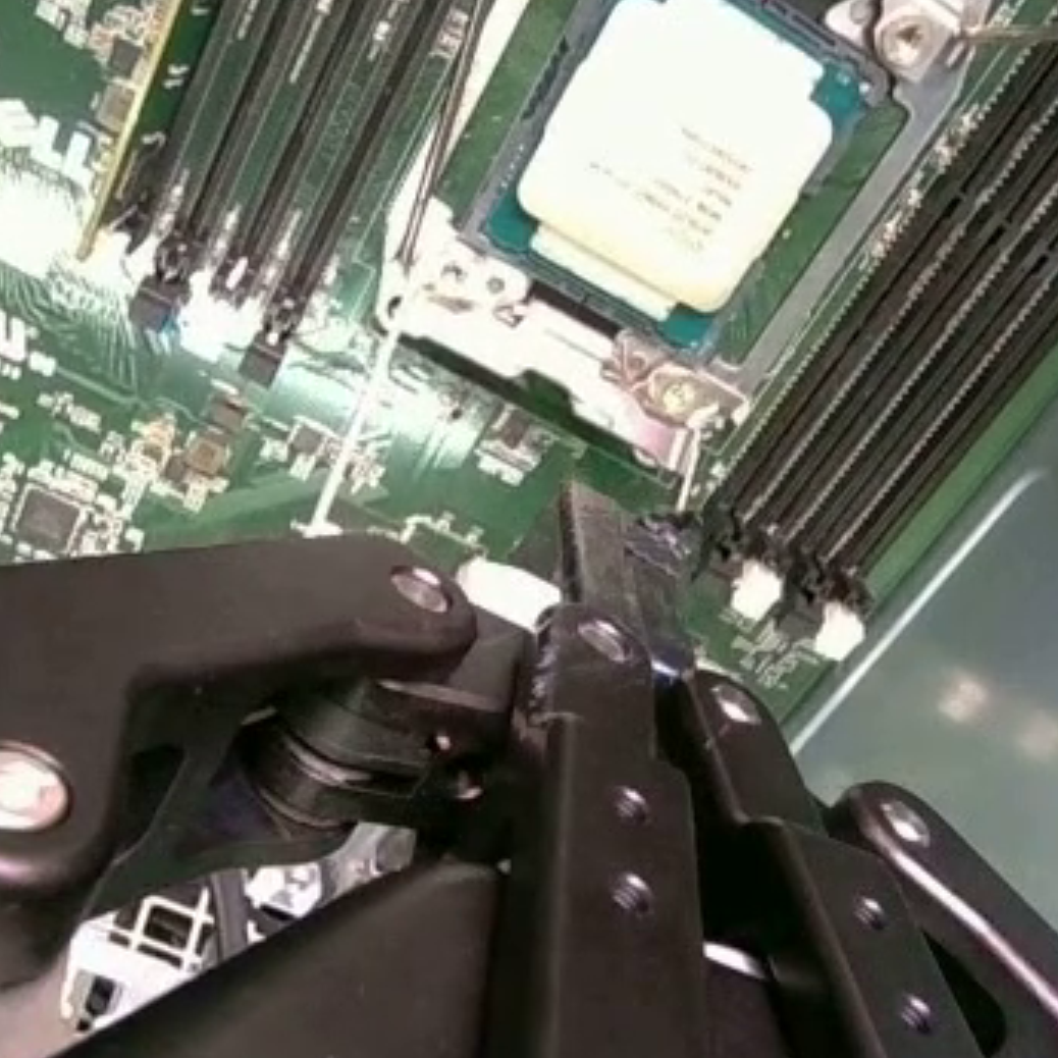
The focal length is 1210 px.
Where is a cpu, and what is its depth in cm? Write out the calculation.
Position in the image: (689, 148)
Opposite edges: (583, 276), (758, 18)
Size in pixels = sqrt((758 - 583)^2 + (276 - 18)^2) = 312 px
Real size ≈ 4.9 cm
Distance from the camera = focal length * real size / size in pixels = 1210 * 4.9 / 312 = 19.0 cm
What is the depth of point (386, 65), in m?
0.201
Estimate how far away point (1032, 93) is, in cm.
20.4
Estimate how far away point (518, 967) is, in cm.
7.4
